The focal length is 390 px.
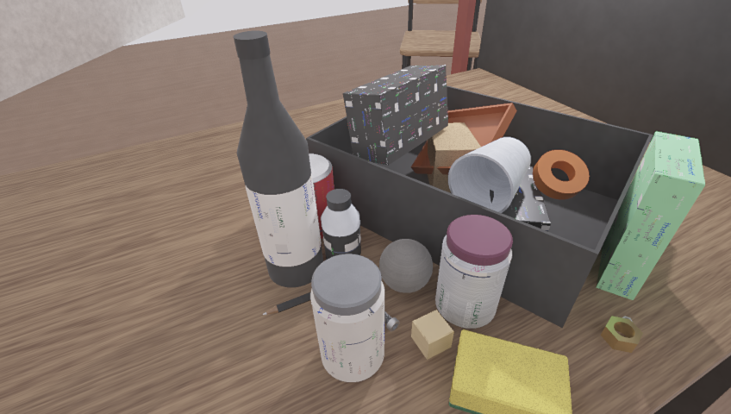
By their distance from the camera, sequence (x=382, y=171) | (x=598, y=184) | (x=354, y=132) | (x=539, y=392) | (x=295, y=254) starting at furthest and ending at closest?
(x=598, y=184) > (x=354, y=132) > (x=382, y=171) > (x=295, y=254) > (x=539, y=392)

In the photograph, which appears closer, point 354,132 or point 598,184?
point 354,132

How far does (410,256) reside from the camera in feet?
1.495

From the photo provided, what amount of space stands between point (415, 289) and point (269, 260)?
0.185 metres

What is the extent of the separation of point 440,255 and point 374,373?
0.181 meters

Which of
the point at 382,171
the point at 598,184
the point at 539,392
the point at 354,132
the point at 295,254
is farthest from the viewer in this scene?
the point at 598,184

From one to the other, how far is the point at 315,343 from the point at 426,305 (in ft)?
0.463

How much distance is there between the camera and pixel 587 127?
1.970 feet

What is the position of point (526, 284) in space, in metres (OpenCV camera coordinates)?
(0.186, 0.089, 0.448)

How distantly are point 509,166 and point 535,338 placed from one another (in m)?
0.199

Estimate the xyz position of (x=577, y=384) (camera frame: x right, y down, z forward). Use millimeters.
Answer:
(216, 181, 396)

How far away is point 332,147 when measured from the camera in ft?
1.802

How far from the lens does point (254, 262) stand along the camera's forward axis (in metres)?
0.543

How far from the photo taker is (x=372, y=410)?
1.250 ft

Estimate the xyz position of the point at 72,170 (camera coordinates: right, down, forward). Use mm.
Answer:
(-566, -71, 750)

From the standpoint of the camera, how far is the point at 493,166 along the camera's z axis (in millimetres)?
553

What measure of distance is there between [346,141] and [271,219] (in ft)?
0.844

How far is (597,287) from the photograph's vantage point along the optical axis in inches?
19.28

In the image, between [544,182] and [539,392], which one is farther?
[544,182]

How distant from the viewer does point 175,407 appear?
0.388 meters

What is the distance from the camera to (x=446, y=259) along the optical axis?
0.407 metres

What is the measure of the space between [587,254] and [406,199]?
213 millimetres
